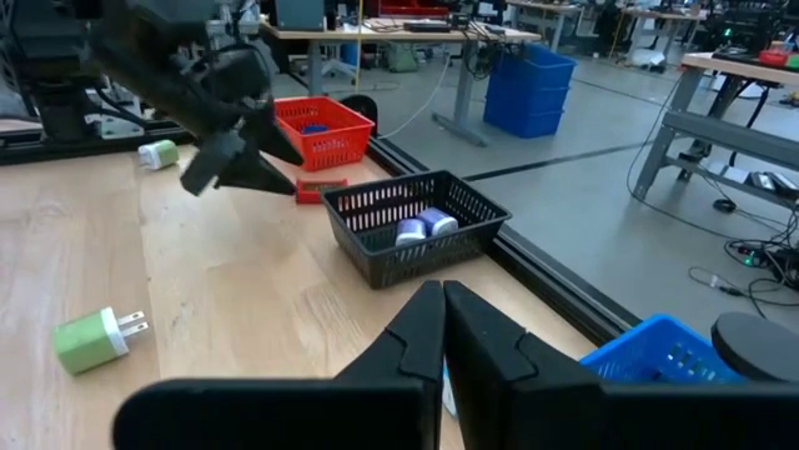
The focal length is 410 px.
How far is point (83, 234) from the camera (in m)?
0.392
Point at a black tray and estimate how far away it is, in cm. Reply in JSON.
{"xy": [367, 206], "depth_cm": 41.9}
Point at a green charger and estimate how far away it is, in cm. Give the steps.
Position in the image: (90, 344)
Opposite edges: (92, 313), (110, 360)
Apparent span = √((110 − 92)² + (360 − 313)²) = 50 px
Real span ≈ 3.4 cm
Distance from the camera = focal length × real span ÷ apparent span = 410 × 3.4 ÷ 50 = 27.9 cm
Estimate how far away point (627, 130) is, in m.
3.194
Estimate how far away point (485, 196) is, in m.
0.404
